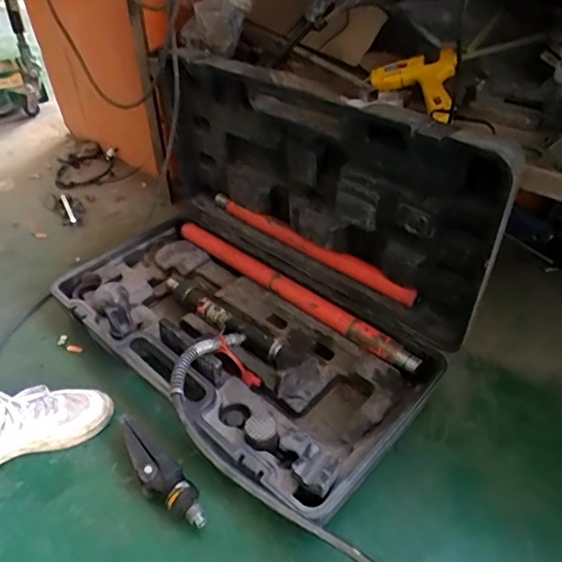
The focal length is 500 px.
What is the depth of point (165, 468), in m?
0.73
